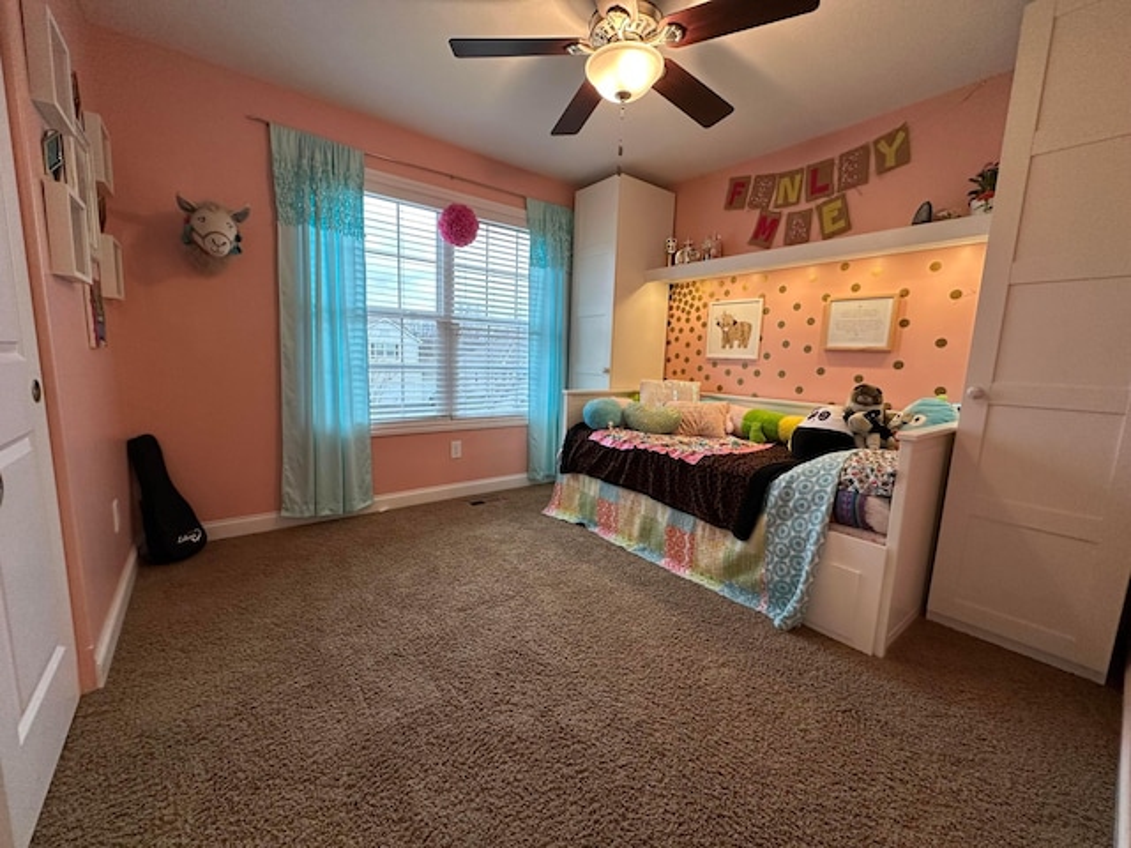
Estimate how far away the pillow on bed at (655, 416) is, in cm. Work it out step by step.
Endpoints: (622, 414), (681, 422)
Physical size ≈ 37.1 cm
Size in the image = √((681 - 622)² + (422 - 414)²) = 60 px
Focal length ≈ 470 px
Distance = focal length × physical size / size in the image = 470 × 37.1 / 60 = 290.6 cm
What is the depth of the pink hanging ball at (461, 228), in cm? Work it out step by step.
Endpoints: (458, 203), (458, 248)
Physical size ≈ 28.0 cm
Size in the image = 248 - 203 = 45 px
Distance = focal length × physical size / size in the image = 470 × 28.0 / 45 = 292.4 cm
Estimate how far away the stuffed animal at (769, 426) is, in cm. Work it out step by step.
Endpoints: (736, 435), (803, 417)
Physical size ≈ 42.3 cm
Size in the image = √((803 - 736)² + (435 - 417)²) = 69 px
Distance = focal length × physical size / size in the image = 470 × 42.3 / 69 = 288.1 cm
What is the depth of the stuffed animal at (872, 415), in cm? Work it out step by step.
Endpoints: (867, 383), (867, 447)
Physical size ≈ 30.6 cm
Size in the image = 447 - 383 = 64 px
Distance = focal length × physical size / size in the image = 470 × 30.6 / 64 = 224.7 cm
